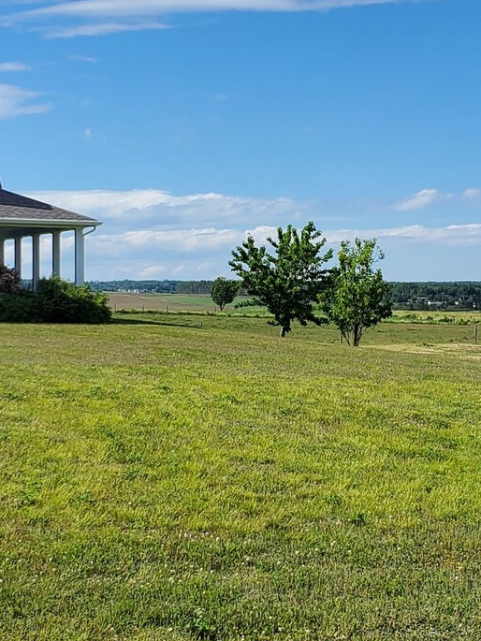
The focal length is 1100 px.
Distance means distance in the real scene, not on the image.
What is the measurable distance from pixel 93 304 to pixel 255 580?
2535 centimetres

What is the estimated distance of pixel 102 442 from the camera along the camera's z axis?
13.7 metres

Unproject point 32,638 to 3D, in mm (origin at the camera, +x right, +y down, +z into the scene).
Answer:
(-1645, 2523, 8828)

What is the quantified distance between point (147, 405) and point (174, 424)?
43.2 inches

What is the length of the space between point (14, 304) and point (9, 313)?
1.16 feet

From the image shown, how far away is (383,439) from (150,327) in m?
19.8

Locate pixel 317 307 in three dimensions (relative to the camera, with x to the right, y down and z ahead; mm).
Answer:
(4064, -672, 57722)

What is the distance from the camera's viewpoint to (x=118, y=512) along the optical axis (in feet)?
37.6

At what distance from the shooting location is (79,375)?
1818 centimetres

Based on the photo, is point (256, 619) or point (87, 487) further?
point (87, 487)

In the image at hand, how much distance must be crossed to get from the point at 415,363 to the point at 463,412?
8309 millimetres

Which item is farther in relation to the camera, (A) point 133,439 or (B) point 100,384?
(B) point 100,384

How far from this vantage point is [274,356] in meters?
23.9

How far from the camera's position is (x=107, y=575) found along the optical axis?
1009 centimetres

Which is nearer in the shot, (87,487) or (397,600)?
(397,600)

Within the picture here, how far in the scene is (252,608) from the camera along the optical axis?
958 centimetres

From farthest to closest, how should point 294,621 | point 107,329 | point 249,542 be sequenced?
point 107,329, point 249,542, point 294,621

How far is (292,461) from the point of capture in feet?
44.3

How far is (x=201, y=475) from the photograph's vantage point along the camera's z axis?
12.8 metres

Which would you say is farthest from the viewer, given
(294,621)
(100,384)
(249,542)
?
(100,384)

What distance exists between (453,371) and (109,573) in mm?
14106

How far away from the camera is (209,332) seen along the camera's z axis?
33.9 metres

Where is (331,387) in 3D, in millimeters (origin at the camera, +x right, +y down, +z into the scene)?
(1525, 1127, 18331)
